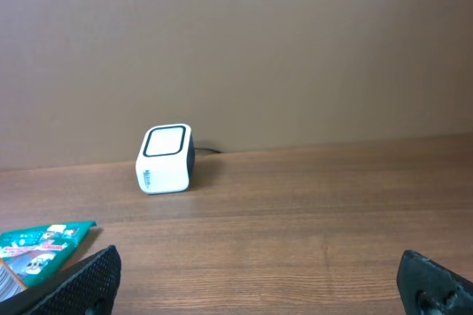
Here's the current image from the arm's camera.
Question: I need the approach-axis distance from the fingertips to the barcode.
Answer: Roughly 0.079 metres.

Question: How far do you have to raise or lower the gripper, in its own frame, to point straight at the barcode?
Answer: Down 0.103 metres.

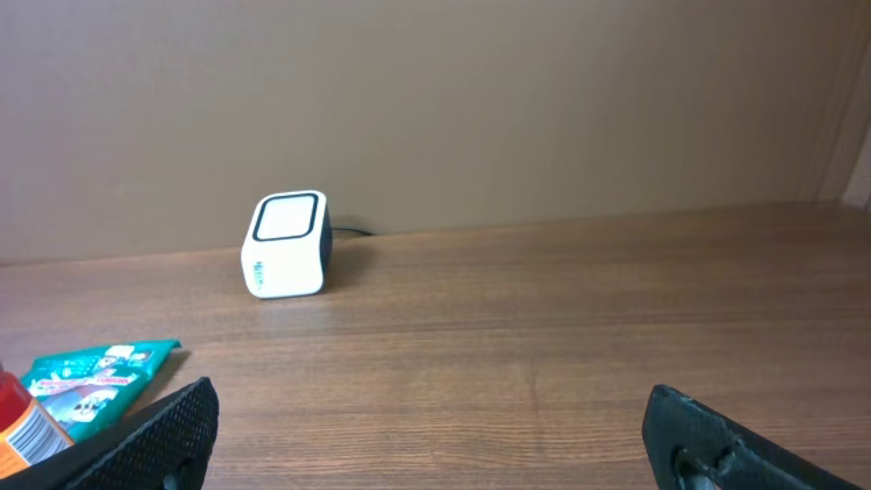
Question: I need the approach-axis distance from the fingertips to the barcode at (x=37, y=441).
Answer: Roughly 0.079 metres.

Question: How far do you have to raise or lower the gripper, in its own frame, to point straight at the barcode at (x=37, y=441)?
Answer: Down 0.103 metres.

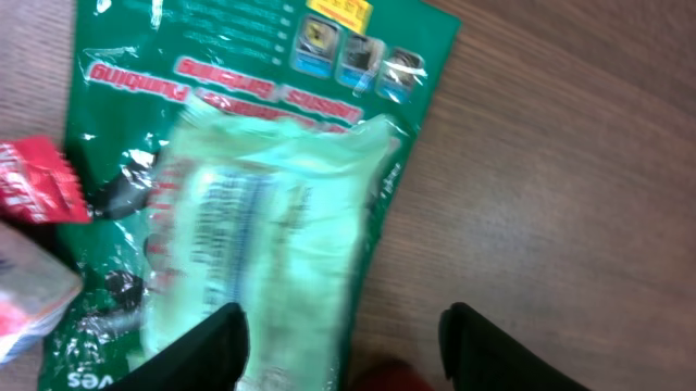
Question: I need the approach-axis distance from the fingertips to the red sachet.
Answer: Roughly 0.038 metres.

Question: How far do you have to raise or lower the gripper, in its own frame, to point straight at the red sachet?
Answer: Up 0.018 metres.

